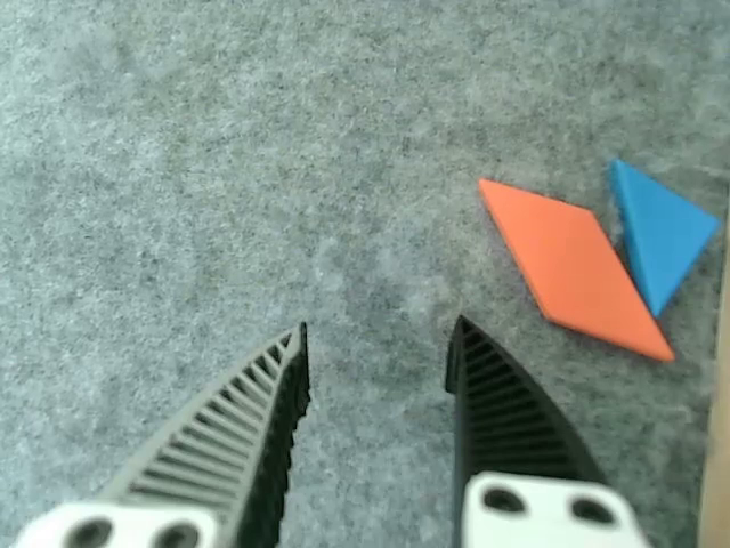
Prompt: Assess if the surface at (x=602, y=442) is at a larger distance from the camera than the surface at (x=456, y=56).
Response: No.

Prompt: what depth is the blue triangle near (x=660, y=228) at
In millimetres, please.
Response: It's roughly 152 mm from the lens.

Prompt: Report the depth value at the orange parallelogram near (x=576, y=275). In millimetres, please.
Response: It's 154 mm away.

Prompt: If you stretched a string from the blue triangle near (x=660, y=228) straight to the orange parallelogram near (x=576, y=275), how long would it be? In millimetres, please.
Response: Approximately 28 mm.

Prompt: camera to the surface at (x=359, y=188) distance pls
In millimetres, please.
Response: Looks like 177 mm.

